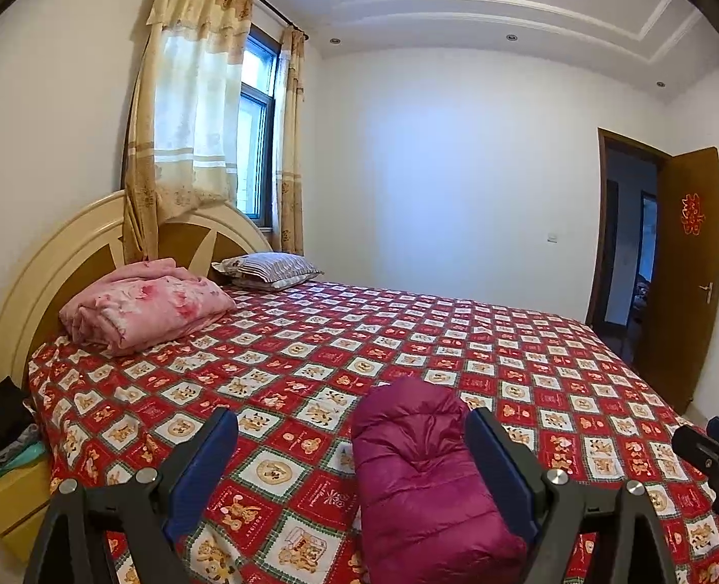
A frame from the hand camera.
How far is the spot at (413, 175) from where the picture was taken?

About 2.43 meters.

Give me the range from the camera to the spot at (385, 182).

It's 2.50 meters away.

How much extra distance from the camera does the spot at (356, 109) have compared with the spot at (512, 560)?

Roughly 2.25 meters farther from the camera.

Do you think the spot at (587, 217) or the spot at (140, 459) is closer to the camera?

The spot at (140, 459).

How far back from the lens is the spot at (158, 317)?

Approximately 0.77 meters.

